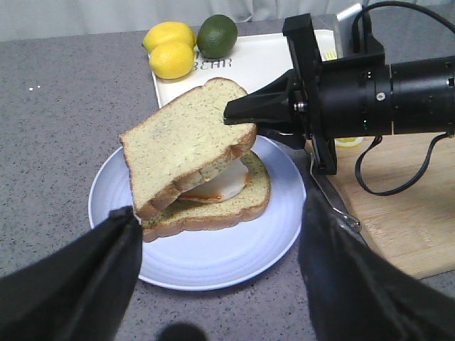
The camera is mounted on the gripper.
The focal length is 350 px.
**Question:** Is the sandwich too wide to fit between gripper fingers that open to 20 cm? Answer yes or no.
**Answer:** no

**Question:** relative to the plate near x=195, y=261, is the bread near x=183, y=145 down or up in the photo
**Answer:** up

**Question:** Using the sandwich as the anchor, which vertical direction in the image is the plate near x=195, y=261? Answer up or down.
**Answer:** down

